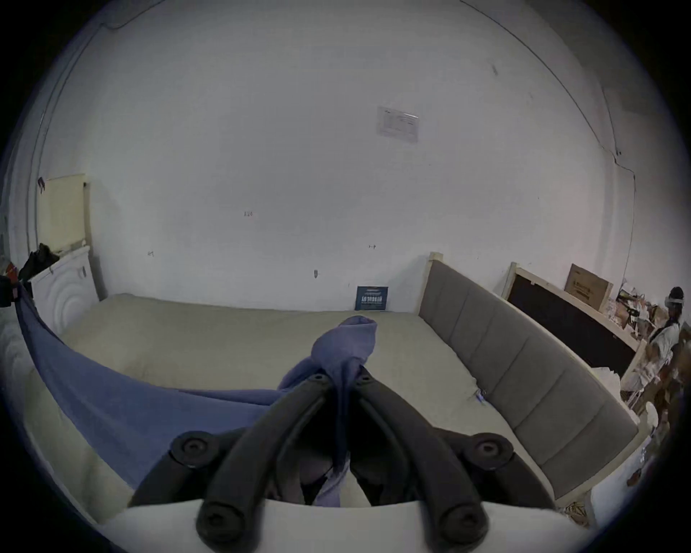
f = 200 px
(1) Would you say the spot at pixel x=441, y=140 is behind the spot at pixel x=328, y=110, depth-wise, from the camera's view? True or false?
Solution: True.
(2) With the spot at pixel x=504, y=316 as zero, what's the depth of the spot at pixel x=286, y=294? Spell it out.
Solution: Forty-eight centimetres.
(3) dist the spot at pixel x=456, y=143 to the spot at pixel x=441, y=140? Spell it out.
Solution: Ten centimetres.
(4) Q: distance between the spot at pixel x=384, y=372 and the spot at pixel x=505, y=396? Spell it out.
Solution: Forty-two centimetres.
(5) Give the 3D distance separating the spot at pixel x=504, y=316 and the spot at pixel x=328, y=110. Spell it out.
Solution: One hundred seven centimetres.
